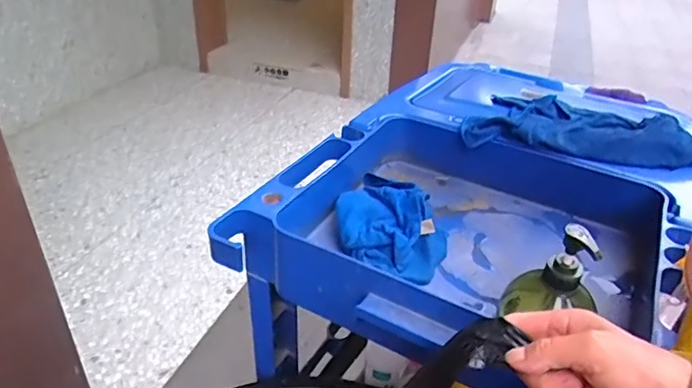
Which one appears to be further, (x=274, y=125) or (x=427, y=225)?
(x=274, y=125)

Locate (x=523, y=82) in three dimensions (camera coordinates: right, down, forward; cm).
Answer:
(32.3, -20.3, 96.8)

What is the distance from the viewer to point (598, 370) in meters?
0.32

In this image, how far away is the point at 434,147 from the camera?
79.0 cm

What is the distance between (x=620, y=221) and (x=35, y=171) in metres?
2.44

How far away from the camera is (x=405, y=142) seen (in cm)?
82.9

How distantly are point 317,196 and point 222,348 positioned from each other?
3.116 feet

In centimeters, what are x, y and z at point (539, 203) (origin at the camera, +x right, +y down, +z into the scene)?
(27.0, 1.3, 74.1)

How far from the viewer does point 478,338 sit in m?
0.38

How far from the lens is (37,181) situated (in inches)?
91.16

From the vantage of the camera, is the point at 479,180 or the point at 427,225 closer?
the point at 427,225

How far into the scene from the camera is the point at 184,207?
2184mm

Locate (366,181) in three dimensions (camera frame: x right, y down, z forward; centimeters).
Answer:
(2.8, -1.7, 73.0)

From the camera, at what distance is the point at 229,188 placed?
2323 millimetres

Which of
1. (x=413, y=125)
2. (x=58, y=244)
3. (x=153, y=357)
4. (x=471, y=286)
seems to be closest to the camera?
(x=471, y=286)

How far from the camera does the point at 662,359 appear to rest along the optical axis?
315 mm

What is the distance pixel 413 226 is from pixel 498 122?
0.22m

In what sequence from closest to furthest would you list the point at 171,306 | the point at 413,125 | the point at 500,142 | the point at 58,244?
1. the point at 500,142
2. the point at 413,125
3. the point at 171,306
4. the point at 58,244

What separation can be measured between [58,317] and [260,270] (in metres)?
0.32

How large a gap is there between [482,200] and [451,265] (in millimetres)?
155

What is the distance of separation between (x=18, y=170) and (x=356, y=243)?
2.34 m

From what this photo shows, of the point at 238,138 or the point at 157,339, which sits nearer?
the point at 157,339

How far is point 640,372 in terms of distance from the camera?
308mm
